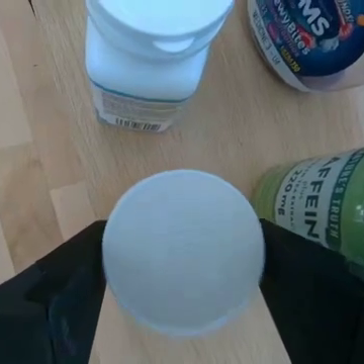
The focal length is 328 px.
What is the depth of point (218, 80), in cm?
16.3
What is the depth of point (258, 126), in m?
0.16
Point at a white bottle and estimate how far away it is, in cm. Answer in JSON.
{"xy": [152, 45], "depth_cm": 8.0}
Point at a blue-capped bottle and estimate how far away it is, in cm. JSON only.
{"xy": [312, 29], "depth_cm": 12.6}
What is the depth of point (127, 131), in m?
0.15
